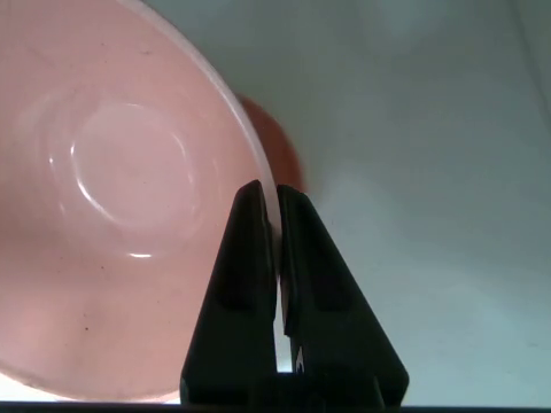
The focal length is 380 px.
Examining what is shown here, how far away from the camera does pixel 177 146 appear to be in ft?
0.523

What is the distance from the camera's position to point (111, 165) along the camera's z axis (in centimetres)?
16.8

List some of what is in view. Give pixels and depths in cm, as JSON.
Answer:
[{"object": "pink bowl", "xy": [49, 207], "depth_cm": 17.1}]

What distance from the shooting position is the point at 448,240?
0.648 ft

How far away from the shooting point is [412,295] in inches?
7.31

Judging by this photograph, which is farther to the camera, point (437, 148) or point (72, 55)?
point (437, 148)

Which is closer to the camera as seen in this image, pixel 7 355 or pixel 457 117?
pixel 7 355

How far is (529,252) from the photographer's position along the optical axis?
0.624 ft

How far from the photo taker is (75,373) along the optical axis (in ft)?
0.475

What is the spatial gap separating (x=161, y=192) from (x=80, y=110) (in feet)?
0.163

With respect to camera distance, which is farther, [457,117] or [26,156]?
[457,117]

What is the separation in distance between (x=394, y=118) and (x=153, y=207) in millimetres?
153

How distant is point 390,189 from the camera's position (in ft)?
0.701

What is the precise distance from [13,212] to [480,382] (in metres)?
0.222

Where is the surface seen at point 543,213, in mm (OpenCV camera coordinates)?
(133, 4, 198)

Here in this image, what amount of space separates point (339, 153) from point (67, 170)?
149 millimetres

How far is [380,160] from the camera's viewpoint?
22.3cm

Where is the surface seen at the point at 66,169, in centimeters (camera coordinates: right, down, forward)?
(-9.9, -1.8, 17.0)
